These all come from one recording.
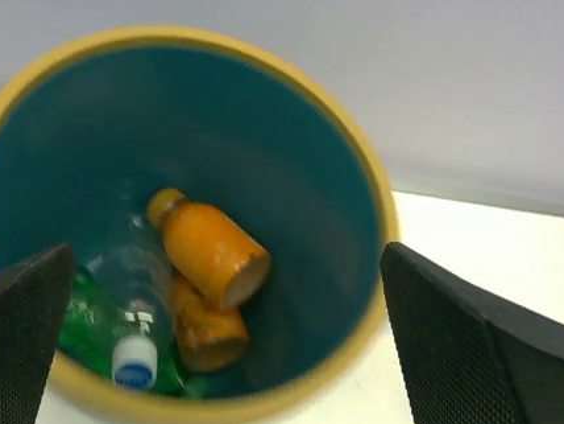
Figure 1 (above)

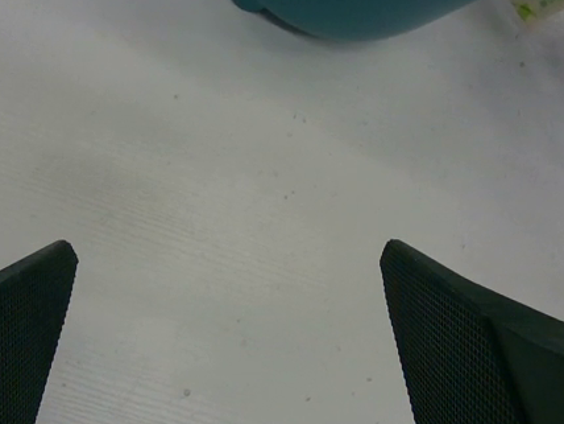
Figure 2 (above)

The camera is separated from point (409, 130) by 41.1 cm.
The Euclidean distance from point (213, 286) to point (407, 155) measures 18.5 cm.
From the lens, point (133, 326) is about 31.0 cm away.
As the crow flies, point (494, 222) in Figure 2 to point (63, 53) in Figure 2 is 35.7 cm.
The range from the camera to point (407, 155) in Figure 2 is 40.8 cm.
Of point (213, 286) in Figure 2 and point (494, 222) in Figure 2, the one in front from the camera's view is point (213, 286) in Figure 2.
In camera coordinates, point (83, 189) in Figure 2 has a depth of 30.4 cm.
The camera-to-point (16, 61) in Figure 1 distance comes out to 50.2 cm.
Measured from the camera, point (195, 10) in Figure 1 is 46.7 cm away.
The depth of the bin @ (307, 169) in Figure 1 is 37.2 cm.
